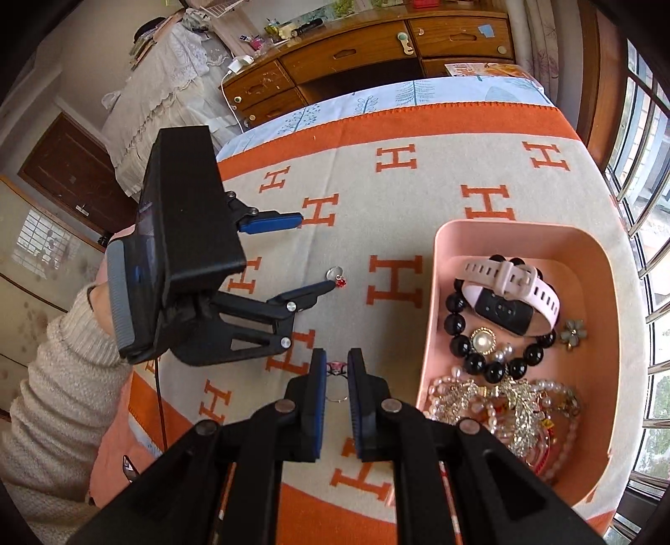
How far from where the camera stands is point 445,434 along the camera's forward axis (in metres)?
0.07

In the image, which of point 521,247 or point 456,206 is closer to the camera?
point 521,247

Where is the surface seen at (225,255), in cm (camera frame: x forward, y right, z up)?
(8.9, -4.1, 1.2)

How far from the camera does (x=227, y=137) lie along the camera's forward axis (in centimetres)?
103.0

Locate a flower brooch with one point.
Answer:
(575, 330)

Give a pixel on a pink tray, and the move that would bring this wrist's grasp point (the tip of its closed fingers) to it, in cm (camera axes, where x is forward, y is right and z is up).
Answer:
[502, 232], offset (1.2, 11.0, 7.4)

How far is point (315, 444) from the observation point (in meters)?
0.07

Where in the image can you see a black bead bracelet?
(457, 322)

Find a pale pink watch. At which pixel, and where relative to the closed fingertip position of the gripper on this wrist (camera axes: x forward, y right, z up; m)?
(508,280), offset (-0.017, 0.089, 0.041)

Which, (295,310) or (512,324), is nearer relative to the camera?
(512,324)

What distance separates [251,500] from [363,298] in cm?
17.7

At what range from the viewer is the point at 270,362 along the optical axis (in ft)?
0.73

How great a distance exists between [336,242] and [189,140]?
163 millimetres

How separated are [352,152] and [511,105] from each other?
238 millimetres

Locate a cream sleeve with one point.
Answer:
[54, 377]

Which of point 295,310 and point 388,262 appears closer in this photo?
point 295,310

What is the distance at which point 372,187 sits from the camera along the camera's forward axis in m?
0.25

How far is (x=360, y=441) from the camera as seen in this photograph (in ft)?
0.23

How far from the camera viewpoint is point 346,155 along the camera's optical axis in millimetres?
288

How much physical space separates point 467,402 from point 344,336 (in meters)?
0.11

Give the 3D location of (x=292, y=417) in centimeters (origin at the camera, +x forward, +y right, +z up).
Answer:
(7.7, -1.4, -4.3)

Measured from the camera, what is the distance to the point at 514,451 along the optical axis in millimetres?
100
